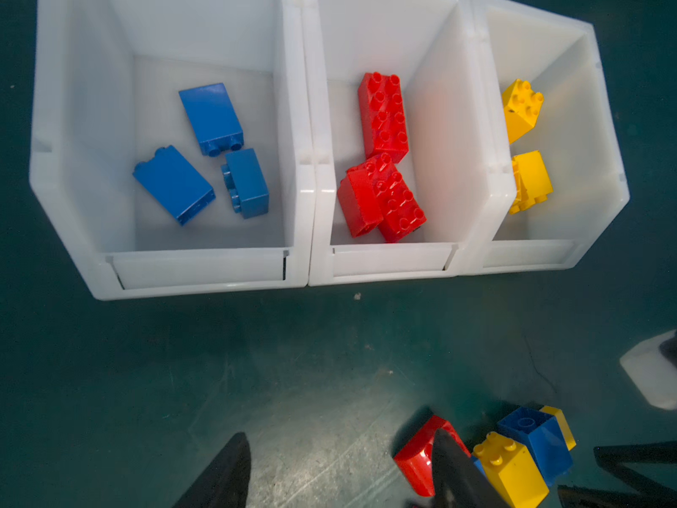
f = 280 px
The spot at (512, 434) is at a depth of 8.9 inches.
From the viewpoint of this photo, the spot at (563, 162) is 10.0 inches away.
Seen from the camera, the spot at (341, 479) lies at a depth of 7.8 inches.
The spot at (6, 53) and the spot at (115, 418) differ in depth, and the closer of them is the spot at (115, 418).
